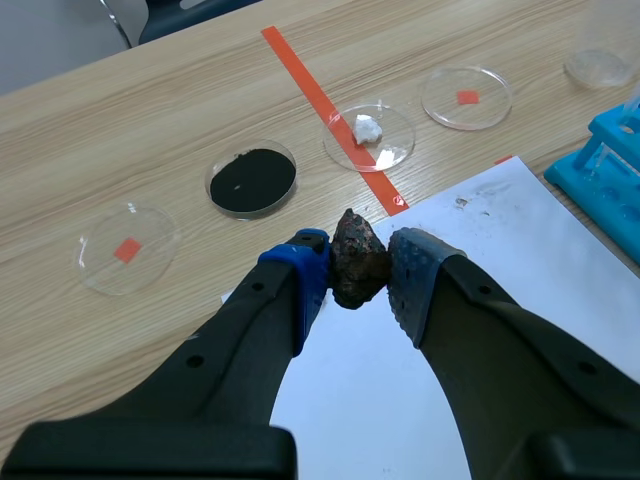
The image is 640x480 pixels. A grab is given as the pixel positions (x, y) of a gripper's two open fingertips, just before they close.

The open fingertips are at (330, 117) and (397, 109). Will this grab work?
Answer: No

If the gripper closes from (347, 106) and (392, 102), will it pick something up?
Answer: No

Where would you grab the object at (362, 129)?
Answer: [[343, 132], [391, 132]]

